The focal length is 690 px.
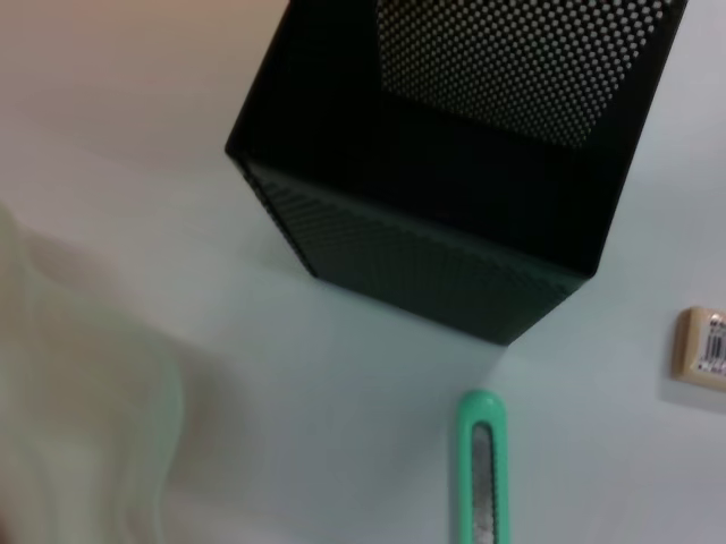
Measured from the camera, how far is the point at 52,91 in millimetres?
265

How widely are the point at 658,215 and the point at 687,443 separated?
0.07 meters

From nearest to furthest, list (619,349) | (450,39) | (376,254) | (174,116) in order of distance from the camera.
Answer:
(376,254) < (450,39) < (619,349) < (174,116)

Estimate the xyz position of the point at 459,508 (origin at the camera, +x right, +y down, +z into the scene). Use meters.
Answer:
(0.032, 0.073, 0.217)

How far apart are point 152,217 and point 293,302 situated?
2.40 inches

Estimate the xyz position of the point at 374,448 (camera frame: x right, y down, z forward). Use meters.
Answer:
(0.006, 0.057, 0.226)

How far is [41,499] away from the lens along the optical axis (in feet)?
0.75

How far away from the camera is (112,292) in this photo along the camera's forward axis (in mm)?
245

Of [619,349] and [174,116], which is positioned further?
[174,116]

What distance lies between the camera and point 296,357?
234 mm

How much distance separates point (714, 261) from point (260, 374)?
15.6 cm

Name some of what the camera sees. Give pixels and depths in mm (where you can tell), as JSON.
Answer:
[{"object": "black mesh pen holder", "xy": [455, 170]}, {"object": "green art knife", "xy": [481, 470], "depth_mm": 219}, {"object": "eraser", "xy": [703, 349], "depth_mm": 215}]

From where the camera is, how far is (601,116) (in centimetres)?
20.7

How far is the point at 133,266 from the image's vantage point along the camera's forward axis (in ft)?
0.81

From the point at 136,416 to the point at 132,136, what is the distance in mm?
104

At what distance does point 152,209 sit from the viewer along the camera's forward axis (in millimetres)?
251

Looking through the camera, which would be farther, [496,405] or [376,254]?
[496,405]

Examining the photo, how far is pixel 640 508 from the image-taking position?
0.706 ft
